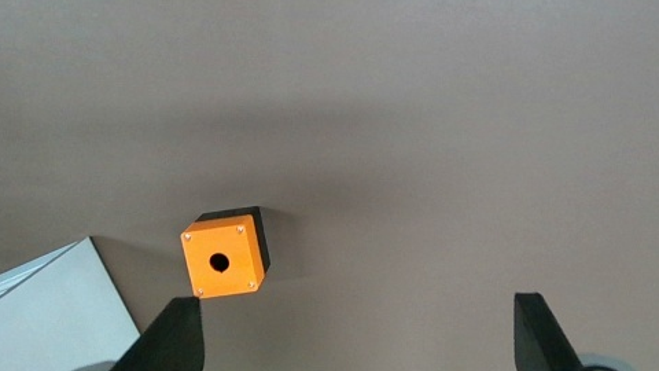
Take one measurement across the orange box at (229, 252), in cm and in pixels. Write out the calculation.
Actual size ≈ 8.6 cm
Edge pixels: (185, 260), (265, 246)
Apparent size = √((265 - 185)² + (260 - 246)²) = 81 px
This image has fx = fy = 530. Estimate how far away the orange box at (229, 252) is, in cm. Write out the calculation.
Distance = focal length × actual size / apparent size = 530 × 8.6 / 81 = 56.3 cm
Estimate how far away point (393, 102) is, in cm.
61.2
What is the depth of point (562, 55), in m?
0.603
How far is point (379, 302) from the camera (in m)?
0.651
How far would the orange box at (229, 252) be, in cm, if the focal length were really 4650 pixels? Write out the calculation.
Distance = focal length × actual size / apparent size = 4650 × 8.6 / 81 = 493.7 cm
